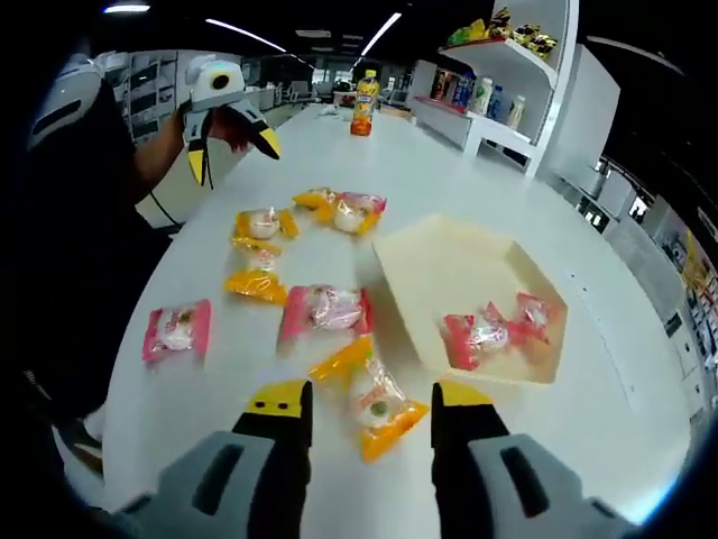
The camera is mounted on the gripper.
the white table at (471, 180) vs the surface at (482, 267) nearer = The surface at (482, 267)
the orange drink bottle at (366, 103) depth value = 565 mm
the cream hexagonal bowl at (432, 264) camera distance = 240 mm
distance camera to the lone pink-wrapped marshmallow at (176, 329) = 123 mm
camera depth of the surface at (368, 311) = 176 mm
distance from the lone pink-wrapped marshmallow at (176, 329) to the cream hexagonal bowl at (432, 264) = 239 mm
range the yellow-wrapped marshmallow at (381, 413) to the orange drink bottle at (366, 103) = 726 mm
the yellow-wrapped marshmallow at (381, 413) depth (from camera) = 120 mm
